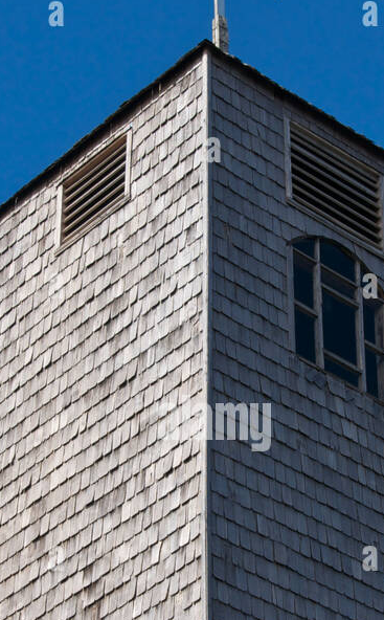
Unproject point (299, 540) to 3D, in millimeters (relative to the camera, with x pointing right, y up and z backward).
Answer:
(1114, -2379, -19733)

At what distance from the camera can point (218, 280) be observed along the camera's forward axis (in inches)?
810

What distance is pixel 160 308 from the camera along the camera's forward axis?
68.9ft

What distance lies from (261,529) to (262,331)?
95.5 inches

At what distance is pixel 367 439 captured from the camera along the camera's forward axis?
21.3 meters

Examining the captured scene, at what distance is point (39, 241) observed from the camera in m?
23.9

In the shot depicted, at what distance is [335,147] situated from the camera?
917 inches

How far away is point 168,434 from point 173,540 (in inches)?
51.0

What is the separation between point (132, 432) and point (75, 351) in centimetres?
193

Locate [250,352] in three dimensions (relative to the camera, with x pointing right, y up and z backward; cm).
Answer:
(62, -45, -2044)

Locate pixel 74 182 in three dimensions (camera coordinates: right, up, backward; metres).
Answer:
(-1.44, 1.55, -23.83)

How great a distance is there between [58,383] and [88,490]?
1.79m

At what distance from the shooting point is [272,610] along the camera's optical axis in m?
19.0

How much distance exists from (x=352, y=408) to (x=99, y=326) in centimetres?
303

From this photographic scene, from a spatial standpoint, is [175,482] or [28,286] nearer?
[175,482]

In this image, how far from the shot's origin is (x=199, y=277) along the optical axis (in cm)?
2052

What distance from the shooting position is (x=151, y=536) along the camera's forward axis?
19522 mm

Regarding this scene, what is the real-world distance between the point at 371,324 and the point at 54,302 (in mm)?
3780

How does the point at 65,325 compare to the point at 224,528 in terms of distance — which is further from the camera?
the point at 65,325

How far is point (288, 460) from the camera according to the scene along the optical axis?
20.1 m
